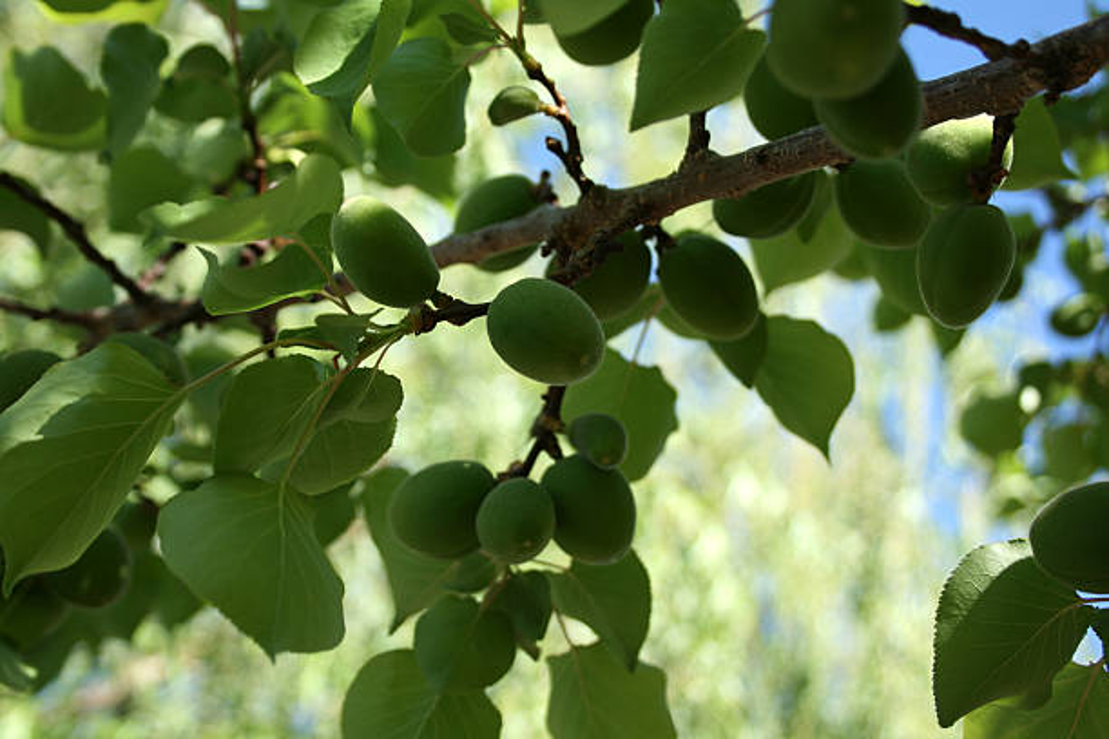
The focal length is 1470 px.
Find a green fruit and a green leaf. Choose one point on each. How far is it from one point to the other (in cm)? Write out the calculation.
Green fruit: at (964, 263), depth: about 40.9 cm
Green leaf: at (256, 209), depth: about 40.3 cm
Gap across the image: about 19.6 cm
Depth gap = 40.9 - 40.3 = 0.6 cm
Straight-line distance = sqrt(gap across the image^2 + depth gap^2) = sqrt(19.6^2 + 0.6^2) = 19.6 cm
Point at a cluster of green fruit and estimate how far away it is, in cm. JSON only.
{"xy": [524, 504], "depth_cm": 46.0}
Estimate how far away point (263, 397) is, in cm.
43.9
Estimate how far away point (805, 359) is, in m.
0.565
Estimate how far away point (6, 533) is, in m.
0.426
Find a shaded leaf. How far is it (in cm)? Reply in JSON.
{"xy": [256, 562], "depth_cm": 43.3}
